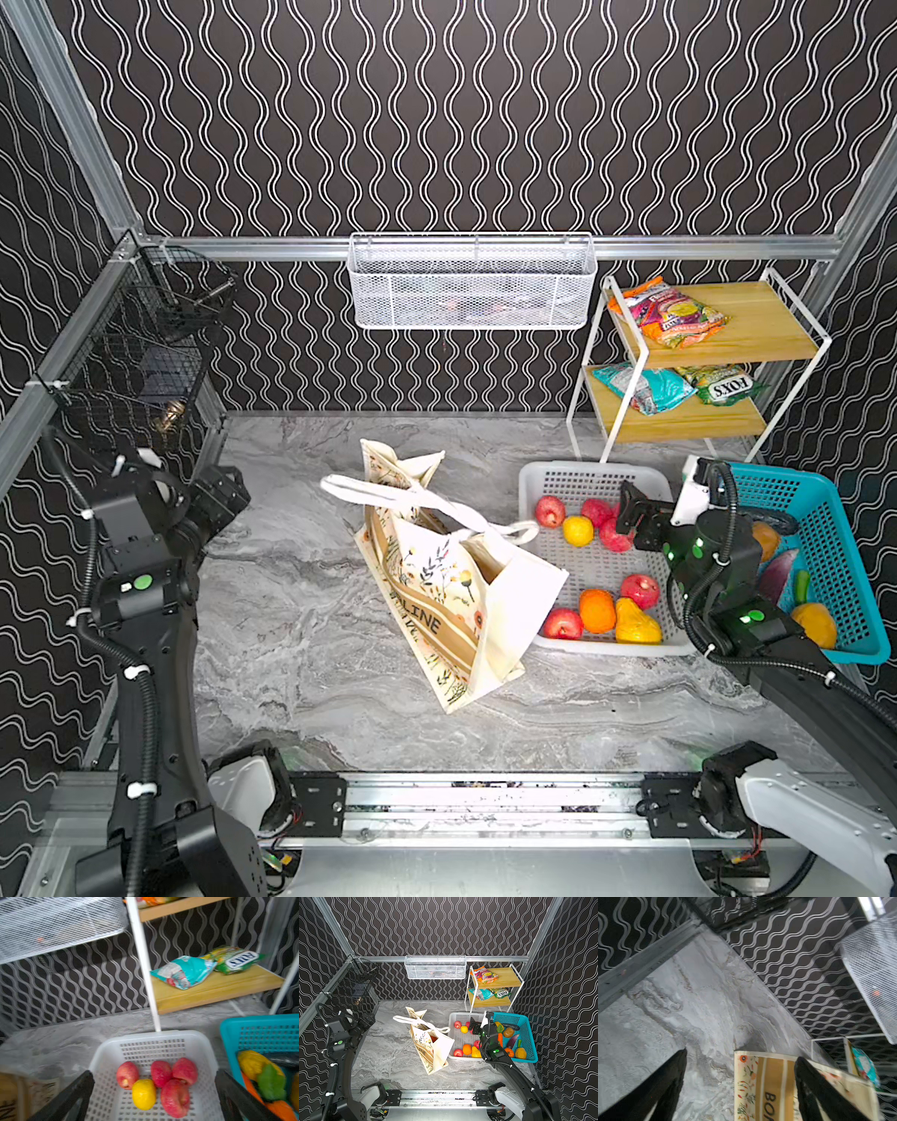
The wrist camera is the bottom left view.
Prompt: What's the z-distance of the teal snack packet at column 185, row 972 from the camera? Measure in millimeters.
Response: Estimated at 312 millimeters.

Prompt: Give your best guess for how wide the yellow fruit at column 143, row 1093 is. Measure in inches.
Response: Approximately 2.0 inches.

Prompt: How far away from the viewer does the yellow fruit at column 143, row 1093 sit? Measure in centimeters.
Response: Around 26.3 centimeters.

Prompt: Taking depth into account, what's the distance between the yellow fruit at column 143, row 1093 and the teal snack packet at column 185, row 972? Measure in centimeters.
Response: Estimated: 27.3 centimeters.

